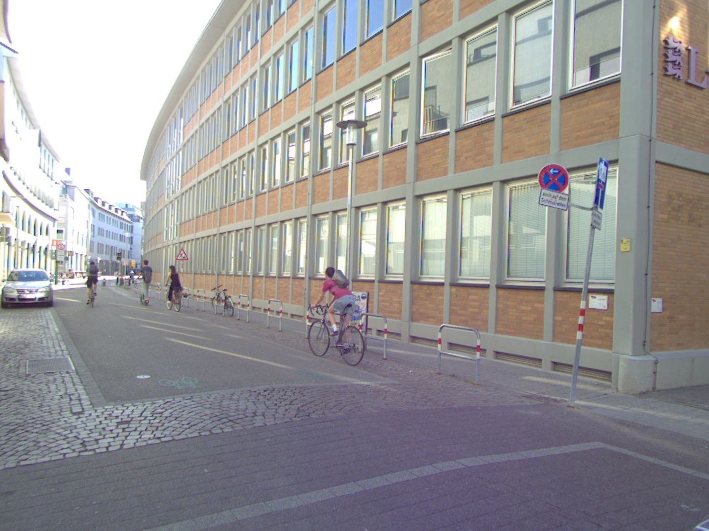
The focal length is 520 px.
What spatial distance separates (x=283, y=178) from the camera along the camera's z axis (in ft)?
62.5

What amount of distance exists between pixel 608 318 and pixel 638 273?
2.77ft

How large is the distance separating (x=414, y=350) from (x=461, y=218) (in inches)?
115

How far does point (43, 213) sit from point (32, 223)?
24.9 ft

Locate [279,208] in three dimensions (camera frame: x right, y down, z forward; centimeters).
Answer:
(-280, -203, 1914)

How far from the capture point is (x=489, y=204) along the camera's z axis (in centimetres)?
1102

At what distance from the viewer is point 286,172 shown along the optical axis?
19037 millimetres

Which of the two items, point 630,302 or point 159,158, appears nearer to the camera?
point 630,302

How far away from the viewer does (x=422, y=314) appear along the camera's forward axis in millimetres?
12314

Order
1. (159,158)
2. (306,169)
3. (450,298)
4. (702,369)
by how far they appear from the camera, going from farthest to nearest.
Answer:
(159,158) → (306,169) → (450,298) → (702,369)

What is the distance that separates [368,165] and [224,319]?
21.4 ft

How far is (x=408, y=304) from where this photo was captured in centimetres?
1262

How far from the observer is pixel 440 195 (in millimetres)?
12101

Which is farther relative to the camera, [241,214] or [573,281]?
[241,214]

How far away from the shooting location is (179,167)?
1444 inches

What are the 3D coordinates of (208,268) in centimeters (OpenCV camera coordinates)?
(-795, 17, 2755)

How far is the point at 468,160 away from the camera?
37.1 ft

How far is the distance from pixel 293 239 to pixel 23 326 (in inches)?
344

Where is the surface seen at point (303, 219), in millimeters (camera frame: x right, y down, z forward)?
(-1793, -1506, 17804)

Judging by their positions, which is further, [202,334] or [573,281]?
[202,334]

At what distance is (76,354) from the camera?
856 cm

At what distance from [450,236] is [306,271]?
6476mm

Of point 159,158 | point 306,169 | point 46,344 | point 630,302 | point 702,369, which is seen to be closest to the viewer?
point 630,302
